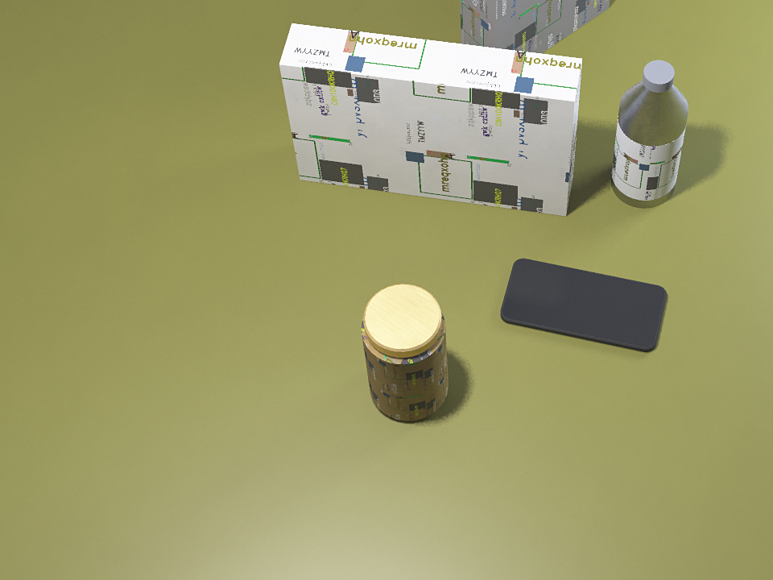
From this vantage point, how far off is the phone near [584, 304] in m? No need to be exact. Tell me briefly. Maybe 1.6 metres.
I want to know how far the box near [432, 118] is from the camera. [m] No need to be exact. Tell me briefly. Estimated at 1.5 metres.
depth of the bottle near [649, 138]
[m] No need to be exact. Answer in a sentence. Its depth is about 1.5 metres.
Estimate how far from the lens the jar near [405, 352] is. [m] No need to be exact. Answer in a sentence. It's 1.4 metres away.
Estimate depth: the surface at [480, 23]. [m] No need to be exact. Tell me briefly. About 1.7 metres from the camera.
